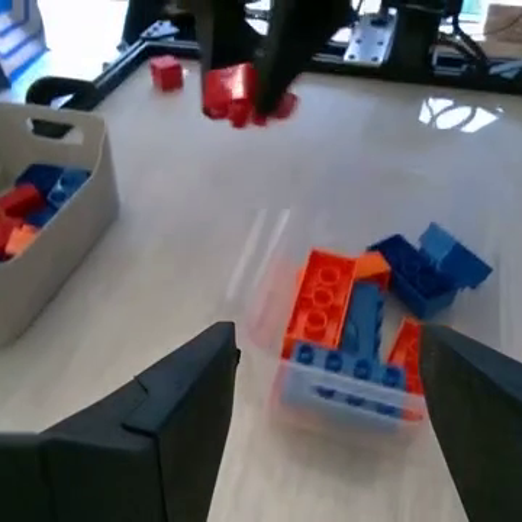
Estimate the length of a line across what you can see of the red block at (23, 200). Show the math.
Real size ≈ 3.1 cm
Edge pixels: (5, 213), (38, 191)
Apparent size = √((38 - 5)² + (213 - 191)²) = 40 px
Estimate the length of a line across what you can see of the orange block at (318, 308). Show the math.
Real size ≈ 3.2 cm
Edge pixels: (294, 302), (345, 315)
Apparent size = √((345 - 294)² + (315 - 302)²) = 53 px
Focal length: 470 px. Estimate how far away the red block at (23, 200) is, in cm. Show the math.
Distance = focal length × real size / apparent size = 470 × 3.1 / 40 = 36.4 cm
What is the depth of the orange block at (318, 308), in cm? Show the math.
Distance = focal length × real size / apparent size = 470 × 3.2 / 53 = 28.4 cm
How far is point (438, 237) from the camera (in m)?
0.333
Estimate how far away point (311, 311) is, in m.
0.289
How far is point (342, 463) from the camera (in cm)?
27.0
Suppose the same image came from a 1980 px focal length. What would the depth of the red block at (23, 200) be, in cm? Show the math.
Distance = focal length × real size / apparent size = 1980 × 3.1 / 40 = 153.4 cm
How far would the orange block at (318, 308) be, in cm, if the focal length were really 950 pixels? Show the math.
Distance = focal length × real size / apparent size = 950 × 3.2 / 53 = 57.4 cm
